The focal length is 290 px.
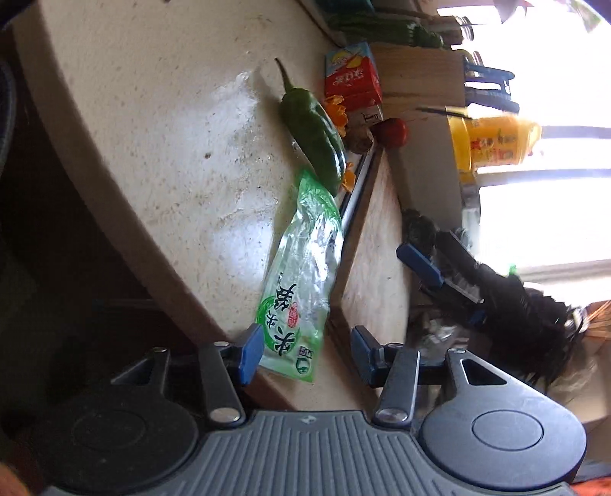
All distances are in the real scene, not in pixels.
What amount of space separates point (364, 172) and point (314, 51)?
0.196 meters

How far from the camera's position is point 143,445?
0.145 ft

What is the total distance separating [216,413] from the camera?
59mm

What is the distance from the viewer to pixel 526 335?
189mm

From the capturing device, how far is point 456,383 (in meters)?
0.066

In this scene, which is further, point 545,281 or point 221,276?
point 545,281

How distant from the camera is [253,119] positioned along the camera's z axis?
0.592 ft

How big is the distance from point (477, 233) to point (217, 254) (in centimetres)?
73.3

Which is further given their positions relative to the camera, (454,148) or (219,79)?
(454,148)

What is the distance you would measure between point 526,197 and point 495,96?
46.9cm

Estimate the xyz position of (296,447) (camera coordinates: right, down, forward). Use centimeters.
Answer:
(-0.2, 3.8, 5.0)

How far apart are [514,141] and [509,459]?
663 mm

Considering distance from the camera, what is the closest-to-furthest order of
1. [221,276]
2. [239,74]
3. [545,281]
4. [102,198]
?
1. [102,198]
2. [221,276]
3. [239,74]
4. [545,281]

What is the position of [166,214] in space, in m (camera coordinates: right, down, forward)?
(-0.064, -0.022, 0.116)

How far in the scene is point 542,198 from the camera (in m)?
0.625

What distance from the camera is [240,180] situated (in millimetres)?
165

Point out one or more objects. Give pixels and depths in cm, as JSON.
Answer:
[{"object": "green pepper", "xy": [313, 131], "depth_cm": 21.4}, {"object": "red carton", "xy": [351, 74], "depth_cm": 30.4}]

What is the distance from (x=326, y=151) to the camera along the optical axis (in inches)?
8.95
